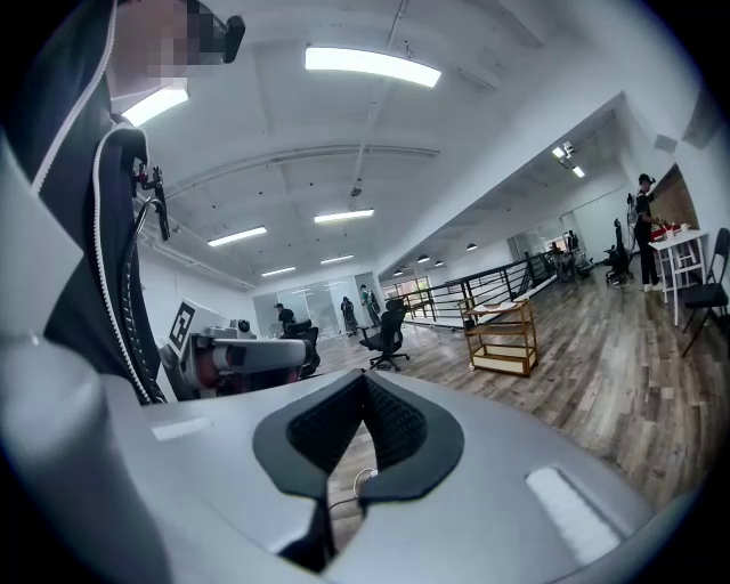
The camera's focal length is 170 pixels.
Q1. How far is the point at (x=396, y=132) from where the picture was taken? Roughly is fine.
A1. around 84 in

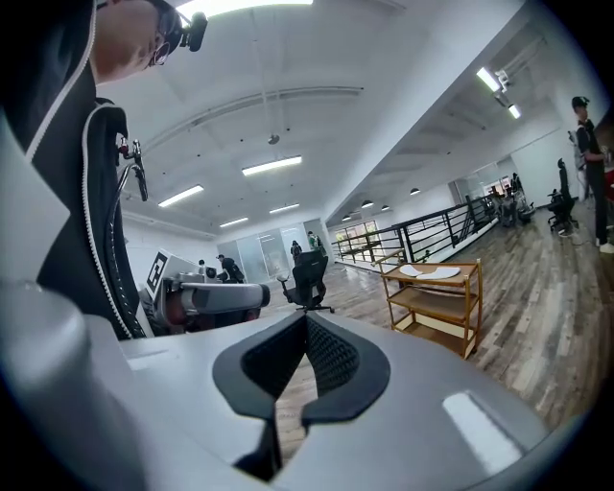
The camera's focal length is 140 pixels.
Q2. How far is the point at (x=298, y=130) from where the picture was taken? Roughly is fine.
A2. around 109 in

